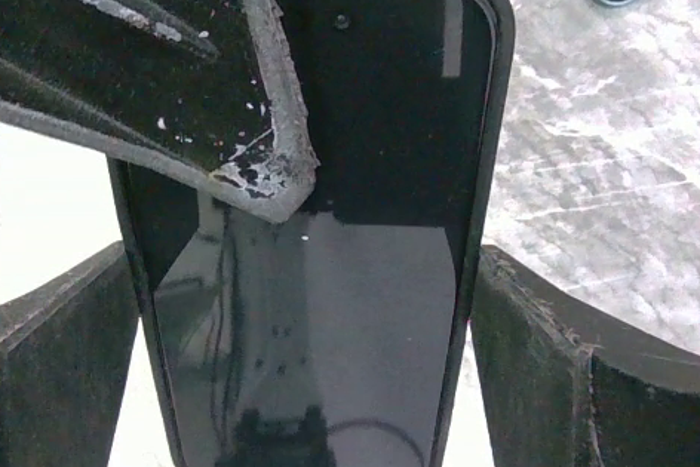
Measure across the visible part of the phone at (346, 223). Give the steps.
Real span ≈ 7.5 cm
Opposite edges: (113, 185), (478, 245)
Apparent span = √((478 − 113)² + (245 − 185)²) = 370 px
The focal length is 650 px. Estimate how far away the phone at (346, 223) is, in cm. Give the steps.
Distance = focal length × real span ÷ apparent span = 650 × 7.5 ÷ 370 = 13.2 cm
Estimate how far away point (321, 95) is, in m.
0.12
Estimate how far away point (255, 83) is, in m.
0.11
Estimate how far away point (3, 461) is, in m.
0.08
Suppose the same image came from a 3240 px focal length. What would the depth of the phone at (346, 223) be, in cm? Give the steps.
Distance = focal length × real span ÷ apparent span = 3240 × 7.5 ÷ 370 = 65.7 cm
